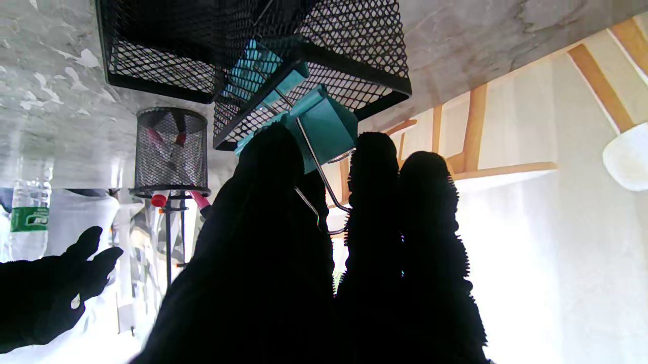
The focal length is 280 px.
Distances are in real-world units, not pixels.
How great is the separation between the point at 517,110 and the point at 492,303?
0.19 m

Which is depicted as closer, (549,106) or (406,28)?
(406,28)

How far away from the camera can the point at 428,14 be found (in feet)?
0.66

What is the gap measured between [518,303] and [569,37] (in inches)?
9.13

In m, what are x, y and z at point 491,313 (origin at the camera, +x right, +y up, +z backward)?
(0.158, -0.115, -0.248)

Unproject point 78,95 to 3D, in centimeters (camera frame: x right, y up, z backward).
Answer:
(-24.3, 9.2, -27.8)

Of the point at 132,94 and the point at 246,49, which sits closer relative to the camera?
the point at 246,49

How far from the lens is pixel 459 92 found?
32.7cm

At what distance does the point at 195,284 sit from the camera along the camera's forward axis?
0.07 metres

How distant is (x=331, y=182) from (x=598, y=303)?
1.435 ft

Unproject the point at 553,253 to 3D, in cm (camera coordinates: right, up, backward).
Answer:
(19.1, -5.5, -22.1)

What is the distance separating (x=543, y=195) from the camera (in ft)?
0.78

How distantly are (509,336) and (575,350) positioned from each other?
44 millimetres

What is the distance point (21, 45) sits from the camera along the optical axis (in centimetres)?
20.1

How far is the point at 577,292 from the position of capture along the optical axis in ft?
0.66

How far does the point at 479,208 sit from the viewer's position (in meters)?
0.28

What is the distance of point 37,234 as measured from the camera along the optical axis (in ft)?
2.02

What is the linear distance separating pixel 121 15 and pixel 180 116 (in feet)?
0.49

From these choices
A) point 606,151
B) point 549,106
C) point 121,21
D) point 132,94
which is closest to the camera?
point 121,21

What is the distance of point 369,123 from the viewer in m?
0.41

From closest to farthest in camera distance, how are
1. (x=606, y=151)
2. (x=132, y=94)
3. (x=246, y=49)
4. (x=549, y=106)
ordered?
(x=246, y=49) → (x=606, y=151) → (x=549, y=106) → (x=132, y=94)

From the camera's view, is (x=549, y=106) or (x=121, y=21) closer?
(x=121, y=21)

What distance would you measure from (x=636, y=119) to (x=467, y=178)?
13.1 cm
